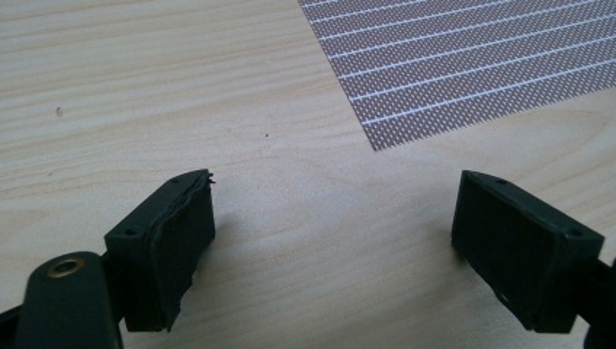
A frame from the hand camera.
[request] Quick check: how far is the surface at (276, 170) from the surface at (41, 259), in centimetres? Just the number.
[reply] 7.9
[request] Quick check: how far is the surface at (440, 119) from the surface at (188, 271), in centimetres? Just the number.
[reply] 10.4
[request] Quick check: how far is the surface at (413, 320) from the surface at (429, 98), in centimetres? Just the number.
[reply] 8.5
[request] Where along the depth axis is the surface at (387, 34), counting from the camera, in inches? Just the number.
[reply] 5.8
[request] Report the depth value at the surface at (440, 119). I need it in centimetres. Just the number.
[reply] 12.3
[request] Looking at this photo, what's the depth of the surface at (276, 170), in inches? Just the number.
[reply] 4.4
